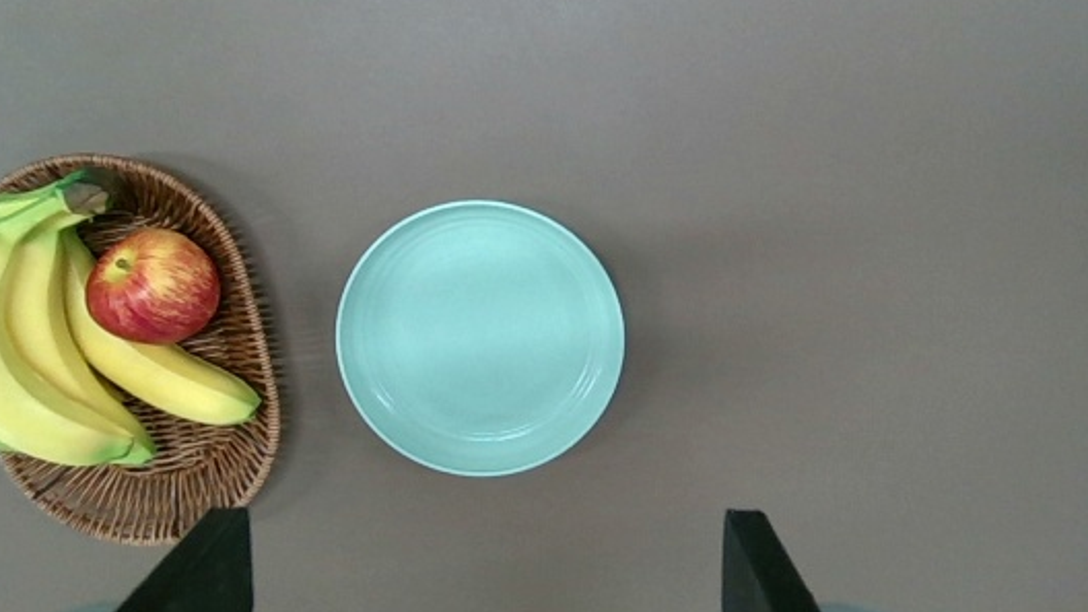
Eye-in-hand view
(1) If told to leave out the wider object, which of the red-yellow apple or the mint-green plate @ (481, 328) would you keep?
Solution: the red-yellow apple
(2) If the wrist turned the camera toward the red-yellow apple, would it be turning right or left?
Solution: left
(3) Should the robot plan a wider path for the red-yellow apple than for the mint-green plate @ (481, 328)?
Solution: no
(4) From the middle of the image, which direction, left or right, should a sideways sweep go so that it meets the red-yellow apple on its way to the border?
Solution: left
